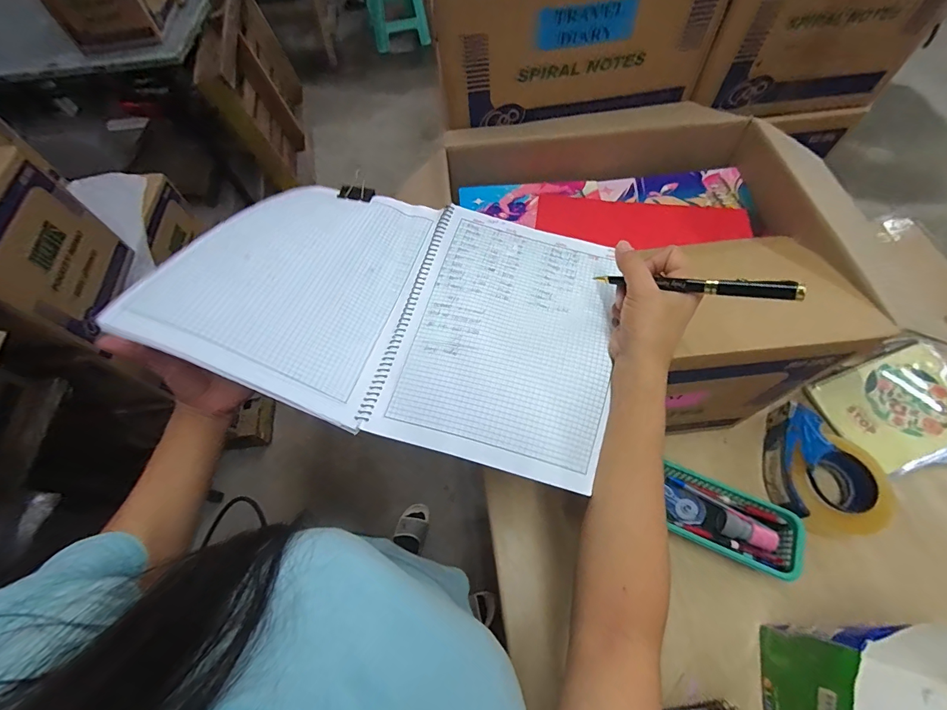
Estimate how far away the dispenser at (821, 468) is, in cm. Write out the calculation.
Opposite edges: (766, 423), (889, 523)
True size: about 22.3 cm
Size in the image = sqrt((889 - 766)^2 + (523 - 423)^2) = 159 px
Focal length: about 410 px
Distance from the camera = focal length * true size / size in the image = 410 * 22.3 / 159 = 57.5 cm
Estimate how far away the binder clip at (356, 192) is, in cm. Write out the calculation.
Opposite edges: (339, 189), (375, 195)
True size: about 4.3 cm
Size in the image = sqrt((375 - 339)^2 + (195 - 189)^2) = 36 px
Distance from the camera = focal length * true size / size in the image = 410 * 4.3 / 36 = 49.0 cm
